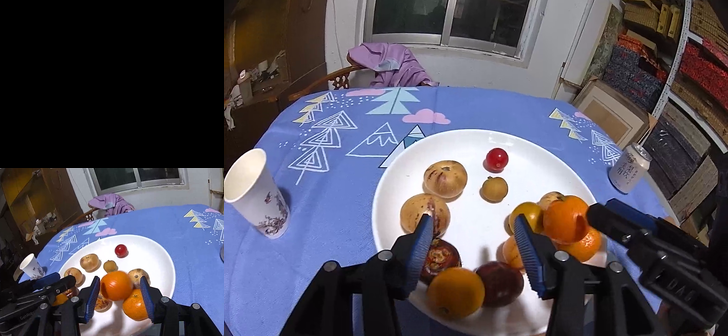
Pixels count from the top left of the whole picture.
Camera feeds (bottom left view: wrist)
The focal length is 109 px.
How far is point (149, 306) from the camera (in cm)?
7.3
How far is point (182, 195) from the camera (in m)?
0.980
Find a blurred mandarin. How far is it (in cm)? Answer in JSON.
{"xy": [116, 285], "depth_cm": 13.3}
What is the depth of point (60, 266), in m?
0.321
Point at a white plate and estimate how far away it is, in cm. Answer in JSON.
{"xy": [146, 245], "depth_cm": 24.7}
